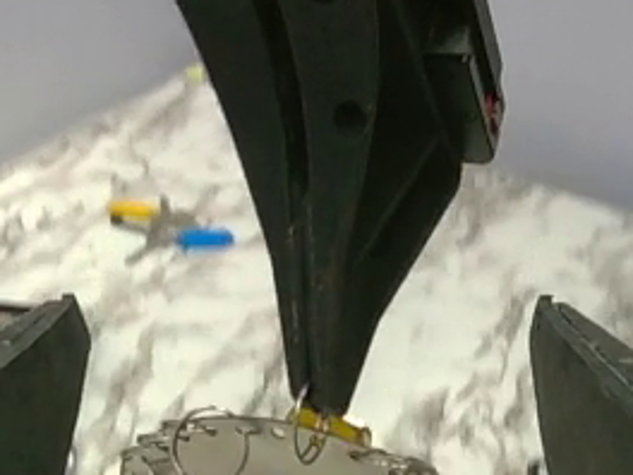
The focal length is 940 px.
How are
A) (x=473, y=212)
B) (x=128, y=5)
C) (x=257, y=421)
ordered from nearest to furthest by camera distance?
1. (x=257, y=421)
2. (x=473, y=212)
3. (x=128, y=5)

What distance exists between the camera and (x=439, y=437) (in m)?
0.617

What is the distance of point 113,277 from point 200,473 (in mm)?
525

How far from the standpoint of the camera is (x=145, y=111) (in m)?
1.015

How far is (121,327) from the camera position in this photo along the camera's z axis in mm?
714

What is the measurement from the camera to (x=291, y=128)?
227 mm

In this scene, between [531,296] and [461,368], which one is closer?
[461,368]

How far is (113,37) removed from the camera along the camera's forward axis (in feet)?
3.256

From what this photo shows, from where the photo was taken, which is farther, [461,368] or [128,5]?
[128,5]

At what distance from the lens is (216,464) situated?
10.01 inches

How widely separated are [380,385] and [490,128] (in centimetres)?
41.7

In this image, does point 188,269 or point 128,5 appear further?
point 128,5

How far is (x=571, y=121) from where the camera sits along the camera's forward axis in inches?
34.80

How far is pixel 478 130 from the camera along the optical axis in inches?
10.18

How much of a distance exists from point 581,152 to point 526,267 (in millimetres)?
181

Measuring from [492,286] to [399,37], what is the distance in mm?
556

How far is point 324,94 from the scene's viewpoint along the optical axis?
21.4 cm

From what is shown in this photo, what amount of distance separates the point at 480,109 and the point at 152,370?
18.49 inches

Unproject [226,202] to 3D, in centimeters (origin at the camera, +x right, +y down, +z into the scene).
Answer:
(-8.1, -3.2, 85.8)

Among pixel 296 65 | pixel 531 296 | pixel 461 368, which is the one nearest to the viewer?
pixel 296 65

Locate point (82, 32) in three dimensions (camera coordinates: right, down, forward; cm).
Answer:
(-23.7, -20.9, 95.4)

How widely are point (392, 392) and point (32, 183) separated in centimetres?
42.6

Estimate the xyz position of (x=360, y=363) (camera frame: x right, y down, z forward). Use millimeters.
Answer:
(12, 33, 252)
